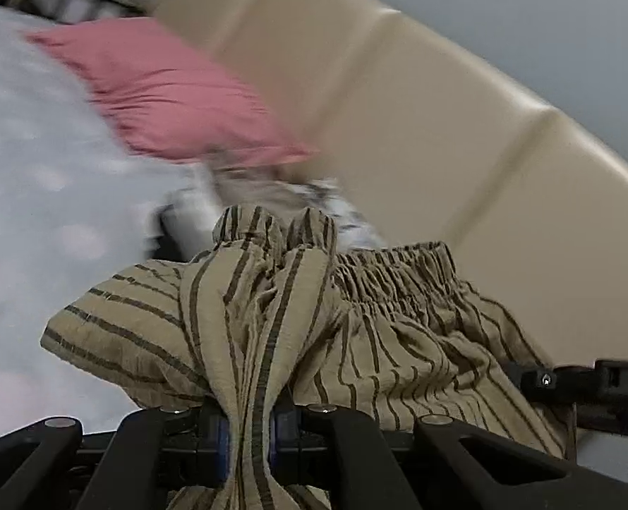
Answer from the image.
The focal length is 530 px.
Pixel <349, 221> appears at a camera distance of 1139 millimeters.
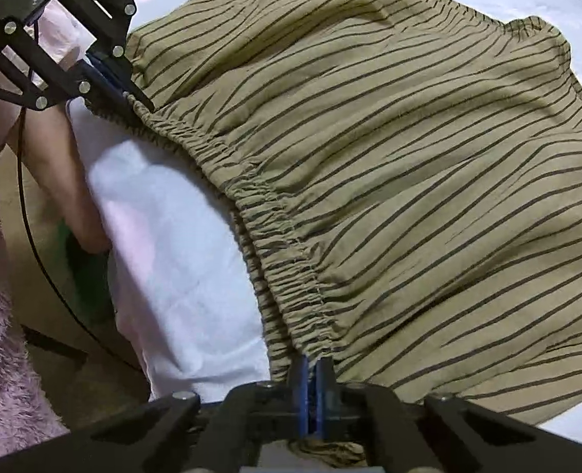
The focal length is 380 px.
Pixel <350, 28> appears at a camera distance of 285 millimeters.
